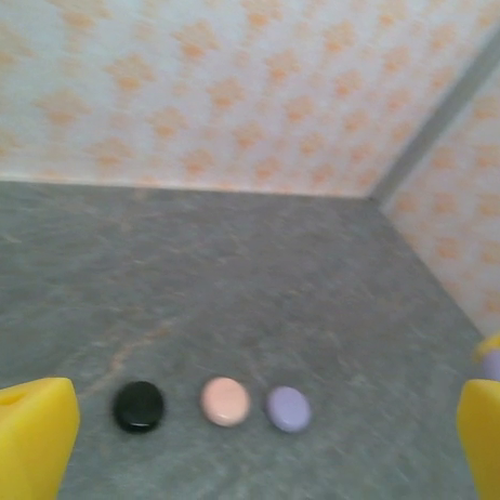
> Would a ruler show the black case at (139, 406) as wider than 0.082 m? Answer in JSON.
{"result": false}
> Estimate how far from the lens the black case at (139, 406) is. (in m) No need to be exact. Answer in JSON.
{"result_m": 0.39}
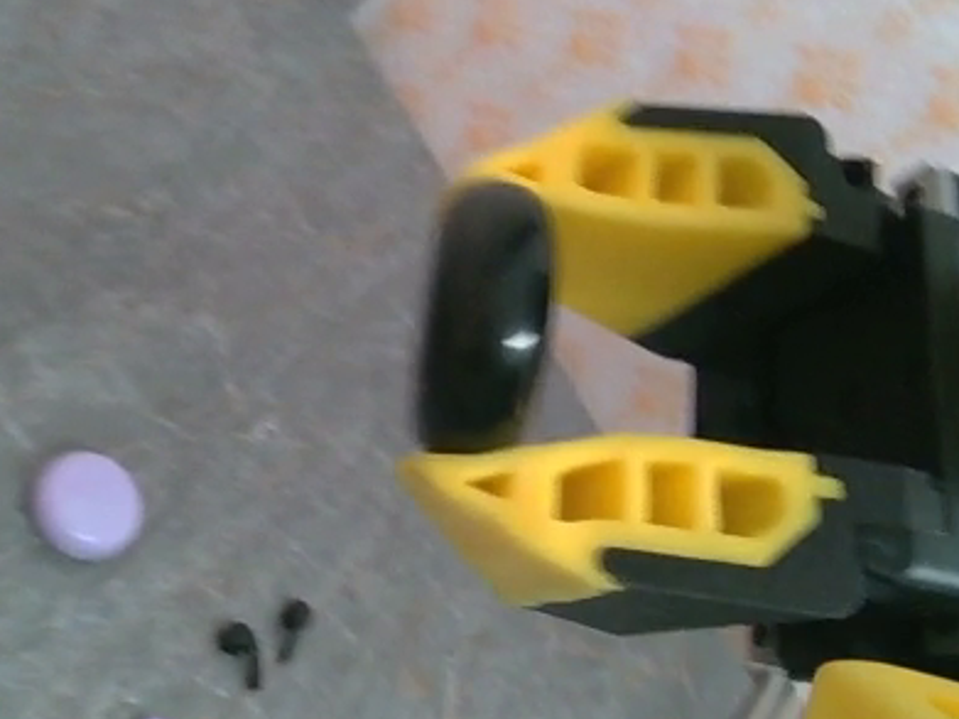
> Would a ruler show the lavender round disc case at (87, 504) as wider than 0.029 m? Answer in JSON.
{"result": true}
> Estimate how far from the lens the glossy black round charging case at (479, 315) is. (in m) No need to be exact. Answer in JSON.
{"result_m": 0.14}
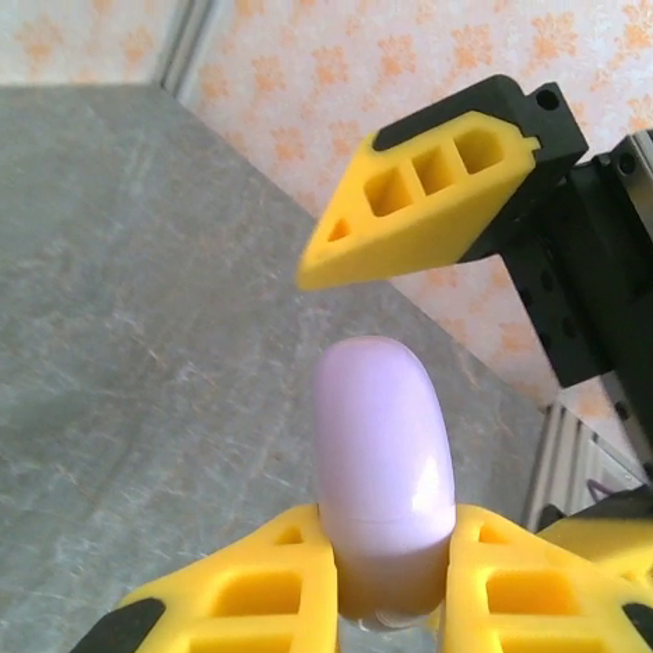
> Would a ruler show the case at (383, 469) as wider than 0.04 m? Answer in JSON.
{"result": false}
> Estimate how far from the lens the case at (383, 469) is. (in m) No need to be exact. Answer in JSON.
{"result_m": 0.07}
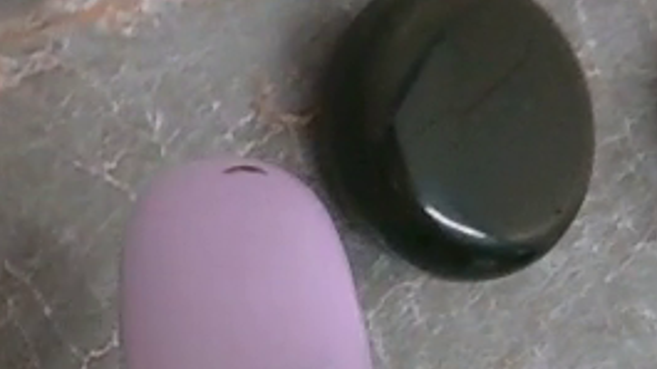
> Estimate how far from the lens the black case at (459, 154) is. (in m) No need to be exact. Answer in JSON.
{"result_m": 0.14}
